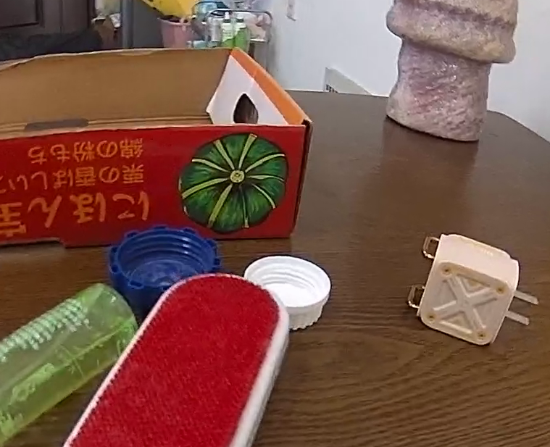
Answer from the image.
I wonder if the spot at pixel (x=93, y=185) is further away from the camera than the spot at pixel (x=522, y=422).
A) No B) Yes
Answer: B
please estimate depth for the spot at pixel (x=548, y=298)
A) 18.8 cm B) 30.0 cm C) 11.8 cm D) 7.4 cm
Answer: B
Quick one: depth of the spot at pixel (x=205, y=440)?
A) 14.1 cm B) 26.3 cm C) 49.0 cm D) 7.6 cm
Answer: A
